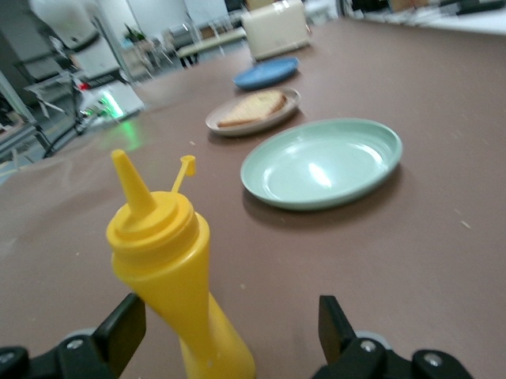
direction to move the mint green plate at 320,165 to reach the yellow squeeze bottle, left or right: left
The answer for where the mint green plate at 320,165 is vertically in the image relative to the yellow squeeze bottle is up.
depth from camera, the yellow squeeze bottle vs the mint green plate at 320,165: closer
